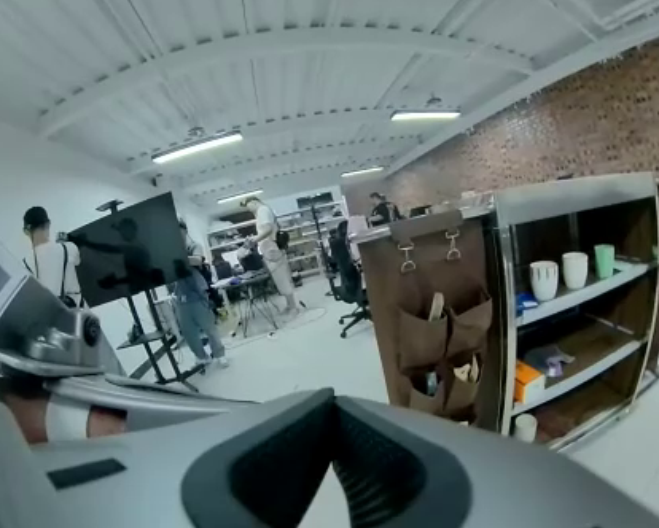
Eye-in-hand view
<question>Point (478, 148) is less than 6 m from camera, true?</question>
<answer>yes</answer>
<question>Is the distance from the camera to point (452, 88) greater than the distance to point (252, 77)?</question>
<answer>yes</answer>
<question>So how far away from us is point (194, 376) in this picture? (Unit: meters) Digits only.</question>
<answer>2.16</answer>
